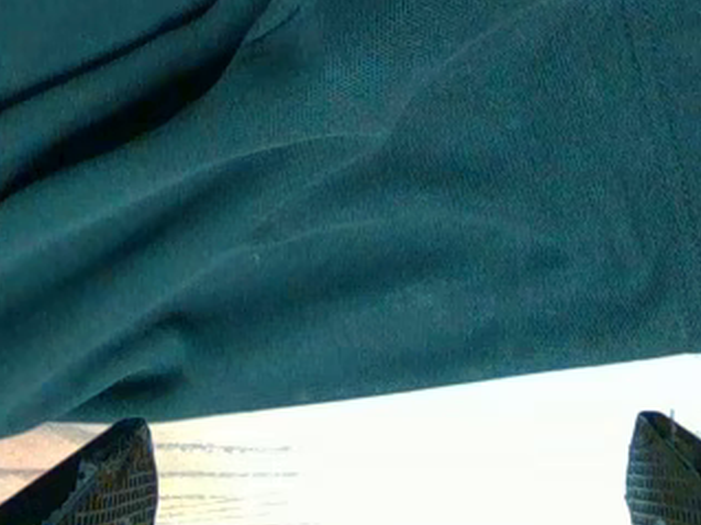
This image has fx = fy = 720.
Which has the larger distance to the camera, the surface at (543, 493) or the surface at (348, 110)? surface at (543, 493)
Give me the direct distance from the surface at (438, 376) to the surface at (543, 493). I need it in centimeters. Just the number. 5.7
How far from the surface at (348, 110) is the surface at (666, 25) in centimeters? Just the number. 8.6
